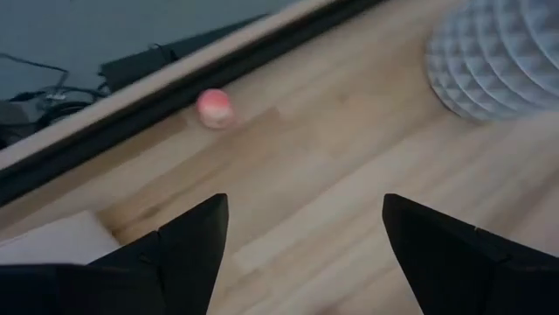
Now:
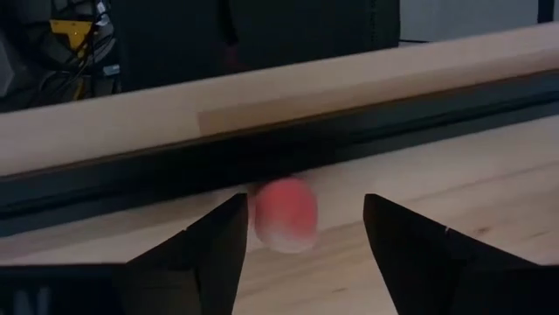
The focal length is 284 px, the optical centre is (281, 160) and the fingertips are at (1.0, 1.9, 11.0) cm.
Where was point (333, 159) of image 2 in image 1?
[238, 72]
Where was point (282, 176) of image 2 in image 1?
[207, 88]
